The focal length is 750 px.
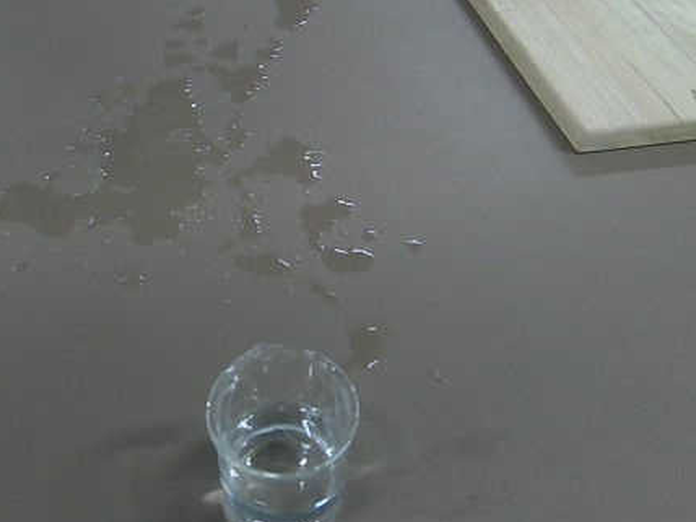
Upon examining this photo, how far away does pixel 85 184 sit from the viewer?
1.321 ft

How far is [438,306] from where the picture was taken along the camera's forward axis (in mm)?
365

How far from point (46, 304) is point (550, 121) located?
0.314 metres

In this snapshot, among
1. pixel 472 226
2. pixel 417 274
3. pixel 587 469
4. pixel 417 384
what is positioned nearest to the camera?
pixel 587 469

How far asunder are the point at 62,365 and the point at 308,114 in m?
0.214

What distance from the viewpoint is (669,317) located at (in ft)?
1.217

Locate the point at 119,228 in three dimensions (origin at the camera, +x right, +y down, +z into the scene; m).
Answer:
(-0.117, -0.017, 0.382)

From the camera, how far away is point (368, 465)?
0.306 meters

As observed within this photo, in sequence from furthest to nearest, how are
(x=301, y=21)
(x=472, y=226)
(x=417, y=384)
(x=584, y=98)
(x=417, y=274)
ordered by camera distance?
(x=301, y=21) → (x=584, y=98) → (x=472, y=226) → (x=417, y=274) → (x=417, y=384)

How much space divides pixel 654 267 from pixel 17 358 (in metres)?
0.311

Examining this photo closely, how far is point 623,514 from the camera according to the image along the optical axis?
302 mm

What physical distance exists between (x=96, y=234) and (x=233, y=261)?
0.072 meters

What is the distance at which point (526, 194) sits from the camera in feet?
1.390

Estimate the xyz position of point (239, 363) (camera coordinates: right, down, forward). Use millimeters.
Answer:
(-38, 35, 262)

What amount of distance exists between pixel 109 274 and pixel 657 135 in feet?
1.064

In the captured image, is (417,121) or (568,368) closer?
(568,368)

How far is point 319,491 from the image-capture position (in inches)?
10.23

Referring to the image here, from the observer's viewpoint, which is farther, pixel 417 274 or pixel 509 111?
pixel 509 111

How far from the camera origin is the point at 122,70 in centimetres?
47.6

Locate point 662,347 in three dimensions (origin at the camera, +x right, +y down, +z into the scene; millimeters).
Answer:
(146, 40, 358)

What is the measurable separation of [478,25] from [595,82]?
0.363 feet

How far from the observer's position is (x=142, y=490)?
0.292 m
